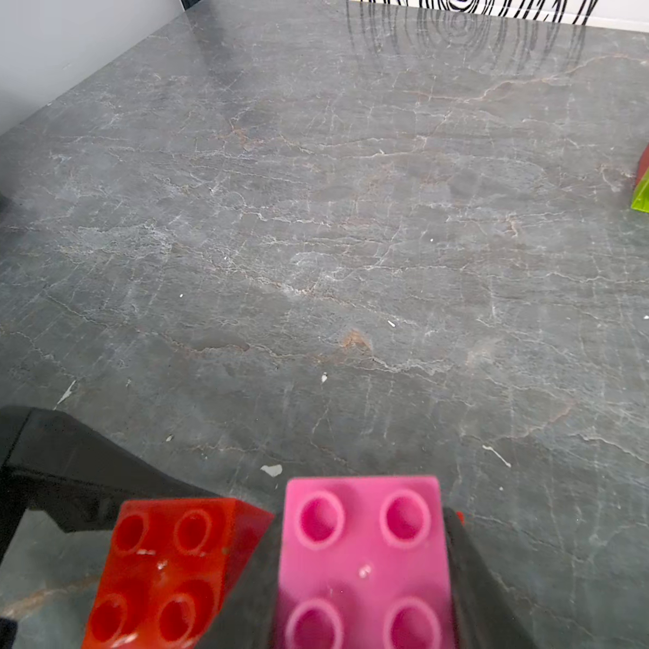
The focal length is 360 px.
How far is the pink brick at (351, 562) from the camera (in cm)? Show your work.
Real size ≈ 3.1 cm
Endpoints: (279, 562), (449, 562)
Size in the image = 449 - 279 = 170 px
Depth = focal length * real size / size in the image = 360 * 3.1 / 170 = 6.6 cm
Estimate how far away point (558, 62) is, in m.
0.363
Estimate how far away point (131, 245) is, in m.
0.289
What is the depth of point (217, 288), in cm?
25.8
